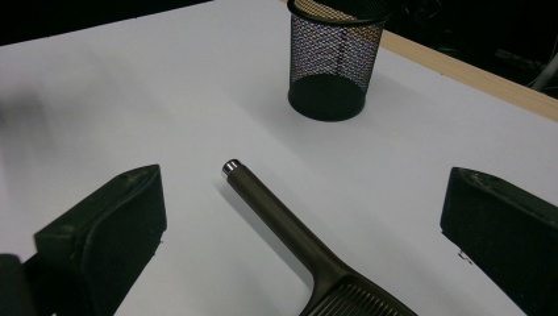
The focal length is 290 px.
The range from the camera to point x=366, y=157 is 10 in.
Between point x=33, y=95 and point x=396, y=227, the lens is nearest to point x=396, y=227.
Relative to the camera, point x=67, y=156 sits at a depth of 10 in.
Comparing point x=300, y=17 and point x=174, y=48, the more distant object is point x=174, y=48.
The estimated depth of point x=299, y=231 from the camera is 7 in.
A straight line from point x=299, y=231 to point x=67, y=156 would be 9 in long.
